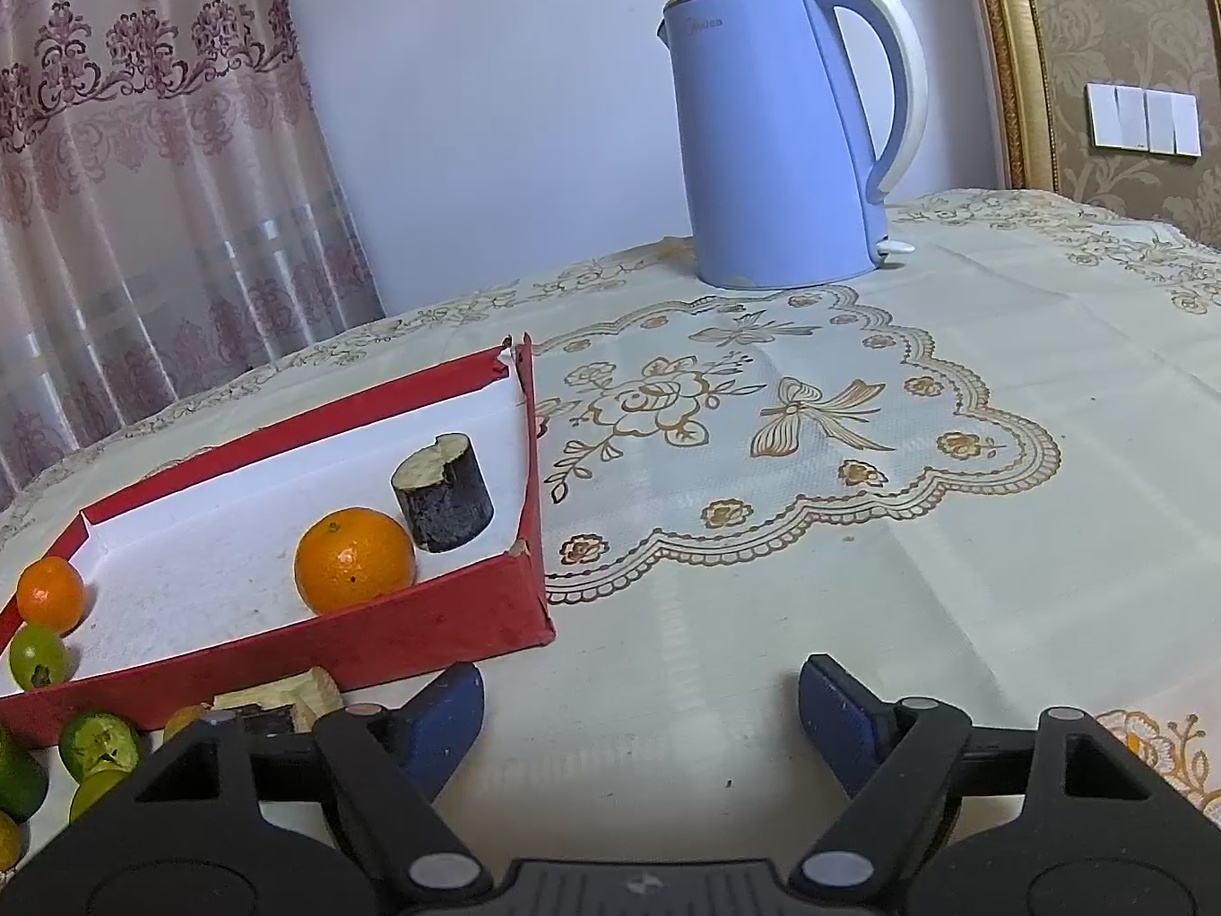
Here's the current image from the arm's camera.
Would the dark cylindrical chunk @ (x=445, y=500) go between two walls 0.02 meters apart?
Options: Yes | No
No

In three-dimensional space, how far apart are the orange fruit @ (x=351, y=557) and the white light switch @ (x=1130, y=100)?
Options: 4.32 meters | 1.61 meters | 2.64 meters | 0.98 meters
0.98 meters

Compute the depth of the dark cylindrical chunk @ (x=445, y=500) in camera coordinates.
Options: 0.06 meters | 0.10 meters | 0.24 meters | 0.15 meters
0.24 meters

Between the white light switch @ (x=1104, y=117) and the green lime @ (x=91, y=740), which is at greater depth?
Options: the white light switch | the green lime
the white light switch

